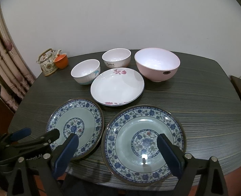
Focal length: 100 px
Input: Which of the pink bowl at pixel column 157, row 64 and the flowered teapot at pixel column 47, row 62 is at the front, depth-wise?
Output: pink bowl
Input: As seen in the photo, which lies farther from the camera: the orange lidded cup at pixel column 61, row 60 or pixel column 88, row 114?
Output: orange lidded cup at pixel column 61, row 60
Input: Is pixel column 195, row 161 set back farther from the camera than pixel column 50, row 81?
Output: nope
